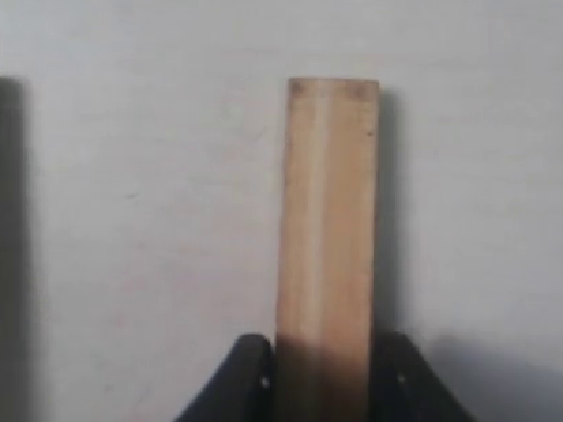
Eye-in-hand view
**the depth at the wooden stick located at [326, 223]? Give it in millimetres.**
Around 110 mm.

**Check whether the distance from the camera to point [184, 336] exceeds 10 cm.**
Yes.

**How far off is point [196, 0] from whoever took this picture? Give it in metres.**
0.142 m or so.

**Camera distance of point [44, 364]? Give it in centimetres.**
14.1 cm, roughly.

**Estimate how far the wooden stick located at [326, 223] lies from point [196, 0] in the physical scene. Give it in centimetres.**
roughly 6.1 cm

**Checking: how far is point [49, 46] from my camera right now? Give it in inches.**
5.7 in from the camera.

